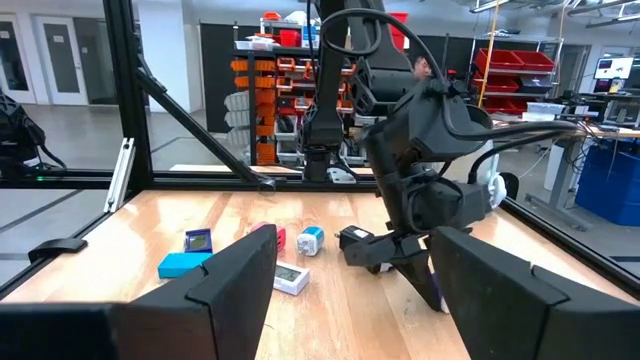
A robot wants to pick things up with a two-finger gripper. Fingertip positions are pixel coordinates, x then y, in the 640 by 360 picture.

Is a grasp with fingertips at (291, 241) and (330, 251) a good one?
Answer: Yes

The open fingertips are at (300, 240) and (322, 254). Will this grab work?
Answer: Yes

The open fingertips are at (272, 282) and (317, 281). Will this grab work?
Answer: Yes

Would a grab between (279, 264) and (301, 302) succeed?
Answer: Yes

